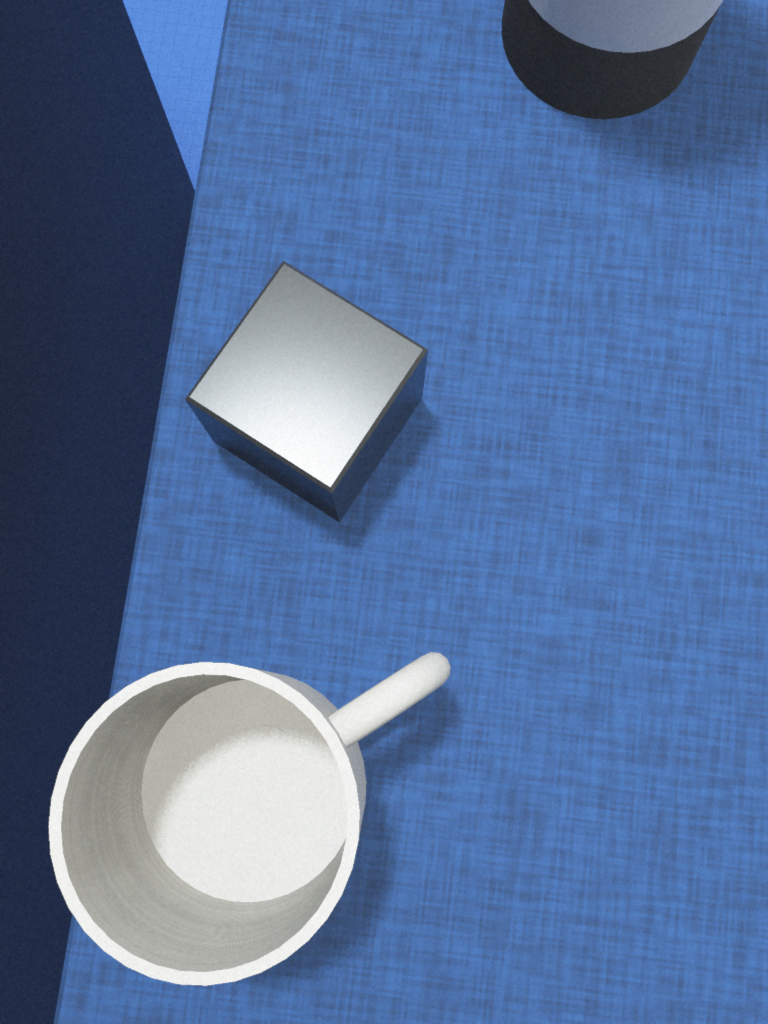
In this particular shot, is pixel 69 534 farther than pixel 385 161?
Yes

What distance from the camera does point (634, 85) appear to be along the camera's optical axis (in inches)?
14.09

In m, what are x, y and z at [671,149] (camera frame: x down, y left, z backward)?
(-0.137, -0.109, -0.375)

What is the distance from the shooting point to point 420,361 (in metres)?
0.305

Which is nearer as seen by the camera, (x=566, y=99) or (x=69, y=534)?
(x=566, y=99)

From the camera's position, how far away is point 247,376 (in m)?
0.303

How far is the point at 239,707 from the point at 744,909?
0.179m

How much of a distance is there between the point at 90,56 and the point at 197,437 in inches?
27.38

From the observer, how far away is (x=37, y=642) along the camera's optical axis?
0.943 metres

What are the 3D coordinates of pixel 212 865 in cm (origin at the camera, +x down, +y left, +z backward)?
(11.6, 5.6, -32.5)

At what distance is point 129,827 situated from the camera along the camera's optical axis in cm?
30.8

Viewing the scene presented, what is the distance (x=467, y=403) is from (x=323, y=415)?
0.075 meters

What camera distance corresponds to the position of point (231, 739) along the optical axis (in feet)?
1.090

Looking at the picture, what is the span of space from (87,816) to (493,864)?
0.444 ft

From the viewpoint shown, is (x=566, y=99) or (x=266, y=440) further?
(x=566, y=99)

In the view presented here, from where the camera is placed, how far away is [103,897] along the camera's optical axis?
0.259 metres

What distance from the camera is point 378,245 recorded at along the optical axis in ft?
1.209
